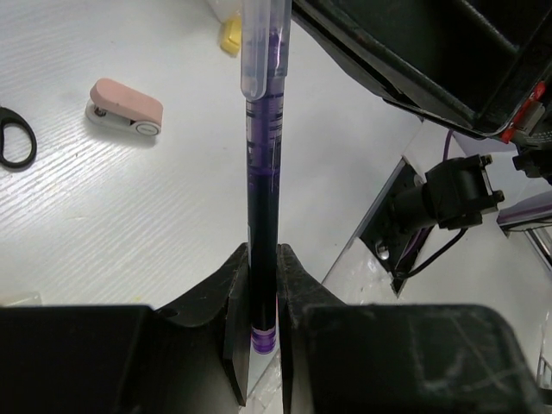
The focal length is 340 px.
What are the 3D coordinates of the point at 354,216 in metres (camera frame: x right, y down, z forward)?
(0.107, 0.006, 0.474)

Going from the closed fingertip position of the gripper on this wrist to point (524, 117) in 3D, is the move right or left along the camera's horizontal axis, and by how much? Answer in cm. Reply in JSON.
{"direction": "right", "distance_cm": 8.6}

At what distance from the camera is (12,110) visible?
0.880 ft

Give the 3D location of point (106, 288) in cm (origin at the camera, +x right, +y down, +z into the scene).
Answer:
(-14.2, 6.3, 27.7)

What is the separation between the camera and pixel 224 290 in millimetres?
90

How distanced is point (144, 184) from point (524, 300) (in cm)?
77.9

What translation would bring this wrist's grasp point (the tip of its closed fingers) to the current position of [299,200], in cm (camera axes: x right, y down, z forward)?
(3.2, -3.0, 27.4)

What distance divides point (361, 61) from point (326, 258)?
33.4 cm

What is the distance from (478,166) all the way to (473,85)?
0.346 m

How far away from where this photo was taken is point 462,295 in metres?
0.574

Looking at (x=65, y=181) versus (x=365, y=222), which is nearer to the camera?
(x=65, y=181)

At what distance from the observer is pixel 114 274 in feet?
0.929

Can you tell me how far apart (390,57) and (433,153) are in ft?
2.015

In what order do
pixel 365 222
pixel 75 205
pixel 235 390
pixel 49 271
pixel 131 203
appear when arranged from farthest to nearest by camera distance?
pixel 365 222 > pixel 131 203 > pixel 75 205 > pixel 49 271 > pixel 235 390

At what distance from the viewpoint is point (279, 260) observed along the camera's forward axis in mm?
116

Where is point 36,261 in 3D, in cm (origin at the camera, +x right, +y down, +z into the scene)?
(-18.5, 3.8, 25.5)

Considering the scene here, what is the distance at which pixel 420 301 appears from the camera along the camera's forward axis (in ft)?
1.663

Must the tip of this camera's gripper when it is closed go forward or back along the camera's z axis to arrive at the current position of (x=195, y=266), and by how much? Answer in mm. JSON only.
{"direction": "forward", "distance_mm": 175}

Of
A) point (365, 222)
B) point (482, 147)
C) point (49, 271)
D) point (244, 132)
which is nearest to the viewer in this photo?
point (49, 271)

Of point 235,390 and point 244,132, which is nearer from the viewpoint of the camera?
point 235,390

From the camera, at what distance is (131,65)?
0.342m

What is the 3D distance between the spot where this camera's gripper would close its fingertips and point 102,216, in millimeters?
203

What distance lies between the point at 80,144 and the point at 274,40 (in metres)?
0.278

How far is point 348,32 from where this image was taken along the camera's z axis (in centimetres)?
8.6

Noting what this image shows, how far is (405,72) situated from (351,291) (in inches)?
14.43

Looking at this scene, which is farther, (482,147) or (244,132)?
(482,147)

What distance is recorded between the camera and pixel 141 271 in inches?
11.64
